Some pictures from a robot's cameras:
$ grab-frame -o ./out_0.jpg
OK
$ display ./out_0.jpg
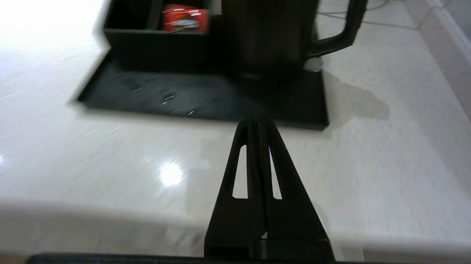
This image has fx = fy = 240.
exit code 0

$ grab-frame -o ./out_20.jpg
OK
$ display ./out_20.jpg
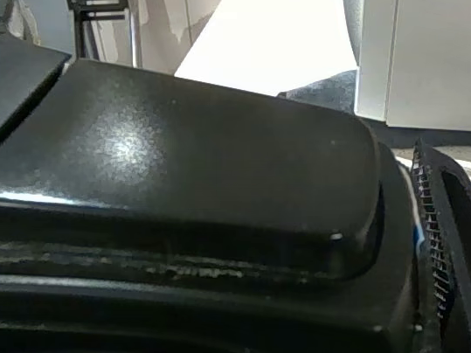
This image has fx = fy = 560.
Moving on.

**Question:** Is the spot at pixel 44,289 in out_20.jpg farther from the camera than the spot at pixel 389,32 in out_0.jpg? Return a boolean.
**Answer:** false

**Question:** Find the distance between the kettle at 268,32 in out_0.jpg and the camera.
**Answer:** 28.1 cm

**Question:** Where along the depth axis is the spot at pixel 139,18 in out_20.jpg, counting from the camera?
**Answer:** 150.1 cm

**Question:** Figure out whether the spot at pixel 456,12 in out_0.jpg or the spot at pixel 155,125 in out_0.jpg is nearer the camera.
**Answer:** the spot at pixel 155,125 in out_0.jpg

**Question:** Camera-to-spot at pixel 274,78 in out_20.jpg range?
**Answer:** 70.3 cm

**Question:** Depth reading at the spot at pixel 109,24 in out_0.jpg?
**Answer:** 35.9 cm

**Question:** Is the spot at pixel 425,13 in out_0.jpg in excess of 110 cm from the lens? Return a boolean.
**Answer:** false

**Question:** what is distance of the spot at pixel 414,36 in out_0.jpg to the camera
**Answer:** 43.2 cm

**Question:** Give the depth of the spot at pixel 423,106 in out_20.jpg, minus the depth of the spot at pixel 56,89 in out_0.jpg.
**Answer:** 12.2 cm

